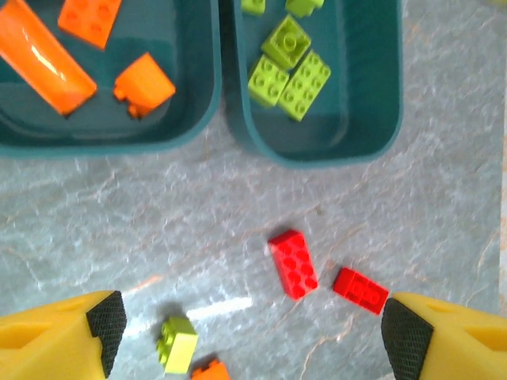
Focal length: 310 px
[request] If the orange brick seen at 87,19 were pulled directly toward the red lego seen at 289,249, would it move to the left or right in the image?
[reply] right
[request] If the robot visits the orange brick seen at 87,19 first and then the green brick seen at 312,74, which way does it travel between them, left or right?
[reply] right
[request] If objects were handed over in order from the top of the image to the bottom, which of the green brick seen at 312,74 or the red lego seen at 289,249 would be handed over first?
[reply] the green brick
